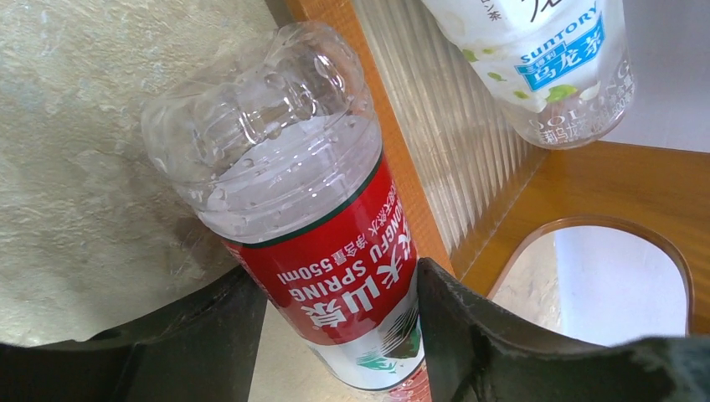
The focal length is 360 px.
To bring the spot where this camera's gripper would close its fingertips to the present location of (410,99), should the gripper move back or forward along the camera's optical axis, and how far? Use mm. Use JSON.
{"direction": "forward", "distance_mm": 44}

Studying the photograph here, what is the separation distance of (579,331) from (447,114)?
0.612 m

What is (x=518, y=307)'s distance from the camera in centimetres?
41.4

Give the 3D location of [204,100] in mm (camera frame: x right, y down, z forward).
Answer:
(-35, -24, 81)

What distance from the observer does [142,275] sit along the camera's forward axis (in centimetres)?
12.4

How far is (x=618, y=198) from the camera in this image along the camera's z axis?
247mm

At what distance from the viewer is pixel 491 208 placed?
0.925 feet

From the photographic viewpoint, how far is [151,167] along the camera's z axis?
11.7 cm

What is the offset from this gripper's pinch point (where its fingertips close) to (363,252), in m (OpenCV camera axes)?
(0.008, -0.010, -0.047)

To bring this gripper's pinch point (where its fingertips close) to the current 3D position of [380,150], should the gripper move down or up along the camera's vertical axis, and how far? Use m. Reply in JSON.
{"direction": "up", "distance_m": 0.039}

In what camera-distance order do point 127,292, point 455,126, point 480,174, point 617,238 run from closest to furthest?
point 127,292, point 455,126, point 480,174, point 617,238

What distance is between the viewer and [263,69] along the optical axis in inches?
3.27

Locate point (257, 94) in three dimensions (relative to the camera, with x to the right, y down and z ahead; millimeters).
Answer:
(-23, -25, 80)

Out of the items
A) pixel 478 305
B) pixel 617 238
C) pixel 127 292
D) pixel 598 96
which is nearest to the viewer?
pixel 478 305

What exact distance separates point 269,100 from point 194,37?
0.191 feet

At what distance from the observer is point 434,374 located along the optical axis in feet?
0.334

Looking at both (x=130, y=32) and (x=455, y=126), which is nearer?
(x=130, y=32)

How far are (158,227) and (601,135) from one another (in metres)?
0.213

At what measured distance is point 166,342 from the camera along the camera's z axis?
0.065 metres

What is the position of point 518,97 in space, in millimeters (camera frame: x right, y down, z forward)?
(74, -50, 168)

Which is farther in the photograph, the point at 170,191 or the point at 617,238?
the point at 617,238

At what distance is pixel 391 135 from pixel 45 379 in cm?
13.7

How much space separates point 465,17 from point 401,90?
0.062 metres

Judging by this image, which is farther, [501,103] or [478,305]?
[501,103]

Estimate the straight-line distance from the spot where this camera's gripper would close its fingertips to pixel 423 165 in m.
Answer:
0.092

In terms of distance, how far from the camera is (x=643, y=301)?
18.59 inches

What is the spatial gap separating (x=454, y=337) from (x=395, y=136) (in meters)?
0.099
